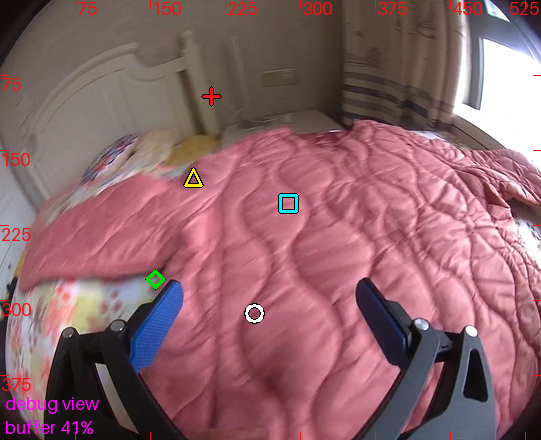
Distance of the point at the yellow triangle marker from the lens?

Along the camera's viewing axis, the point at the yellow triangle marker is 297 mm out.

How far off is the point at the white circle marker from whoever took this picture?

The camera sees the point at the white circle marker at a depth of 153 mm.

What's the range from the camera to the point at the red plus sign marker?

The camera depth at the point at the red plus sign marker is 844 mm.

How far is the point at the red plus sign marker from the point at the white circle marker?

A straight line from the point at the red plus sign marker to the point at the white circle marker would be 1006 mm long.

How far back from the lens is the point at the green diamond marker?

The camera depth at the point at the green diamond marker is 215 mm.

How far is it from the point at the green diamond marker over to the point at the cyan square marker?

The Euclidean distance from the point at the green diamond marker to the point at the cyan square marker measures 181 mm.

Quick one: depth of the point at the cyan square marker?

The image puts the point at the cyan square marker at a depth of 232 mm.

